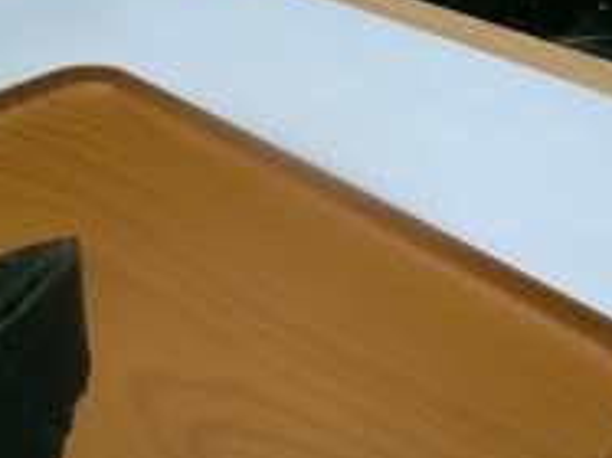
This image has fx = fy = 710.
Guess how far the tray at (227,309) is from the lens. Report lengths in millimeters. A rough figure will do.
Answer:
The depth at the tray at (227,309) is 296 mm.
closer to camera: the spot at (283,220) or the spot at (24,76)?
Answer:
Of the spot at (283,220) and the spot at (24,76), the camera is closer to the spot at (283,220).
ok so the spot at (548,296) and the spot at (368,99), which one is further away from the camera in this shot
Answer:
Between the spot at (548,296) and the spot at (368,99), the greater distance from the camera belongs to the spot at (368,99).
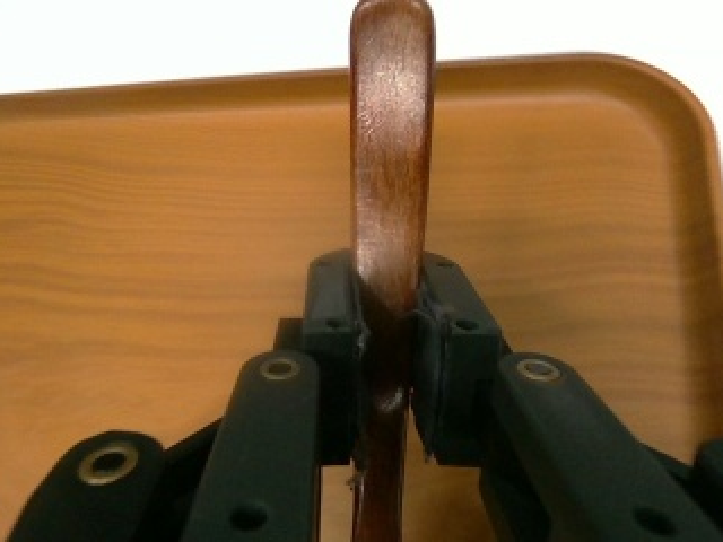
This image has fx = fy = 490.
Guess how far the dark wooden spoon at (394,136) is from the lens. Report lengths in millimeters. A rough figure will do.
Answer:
The depth at the dark wooden spoon at (394,136) is 76 mm.
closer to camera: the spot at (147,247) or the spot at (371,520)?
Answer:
Of the spot at (147,247) and the spot at (371,520), the camera is closer to the spot at (371,520).
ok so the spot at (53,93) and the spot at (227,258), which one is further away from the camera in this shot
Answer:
Between the spot at (53,93) and the spot at (227,258), the greater distance from the camera belongs to the spot at (53,93).
